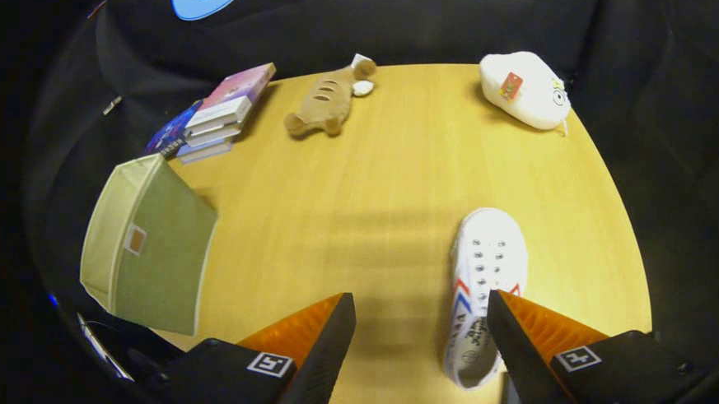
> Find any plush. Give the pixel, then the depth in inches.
x=329, y=99, 19 inches
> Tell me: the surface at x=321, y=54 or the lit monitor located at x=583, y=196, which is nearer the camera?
no lit monitor visible
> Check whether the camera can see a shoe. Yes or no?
yes
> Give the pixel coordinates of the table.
x=382, y=197
